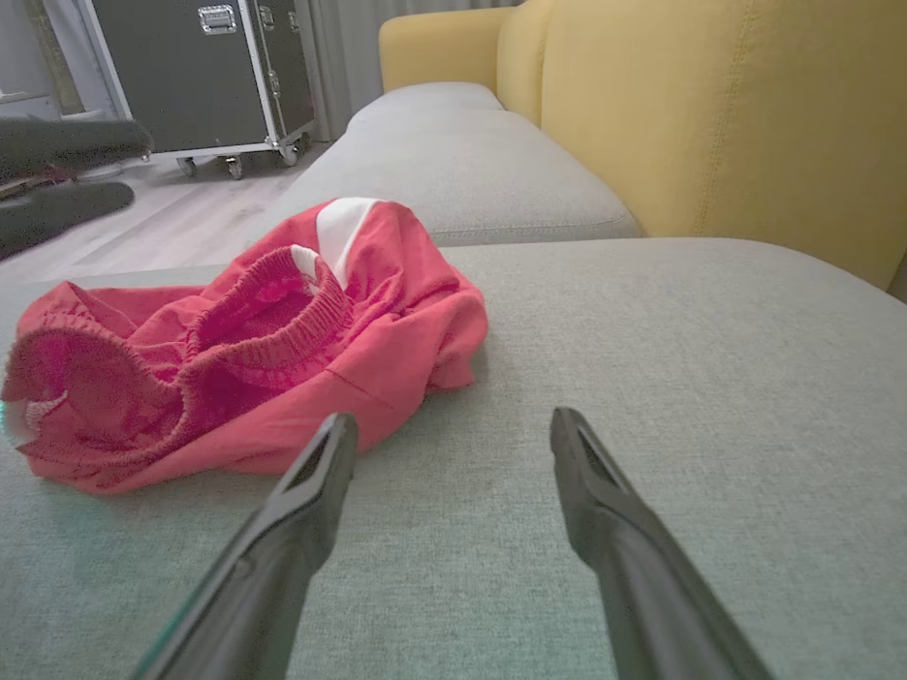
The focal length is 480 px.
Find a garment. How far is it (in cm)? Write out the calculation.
Position in the image: (233, 359)
Edge pixels: (5, 431), (474, 285)
Size in the image = √((474 - 5)² + (431 - 285)²) = 491 px
Physical size ≈ 21.2 cm
Distance from the camera = focal length · physical size / size in the image = 480 · 21.2 / 491 = 20.7 cm
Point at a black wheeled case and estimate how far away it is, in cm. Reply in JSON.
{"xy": [213, 72], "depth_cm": 222.8}
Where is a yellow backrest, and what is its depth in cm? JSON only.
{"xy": [746, 108], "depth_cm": 50.4}
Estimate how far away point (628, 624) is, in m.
0.066
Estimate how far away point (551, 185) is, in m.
0.694
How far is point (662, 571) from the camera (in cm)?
6.8
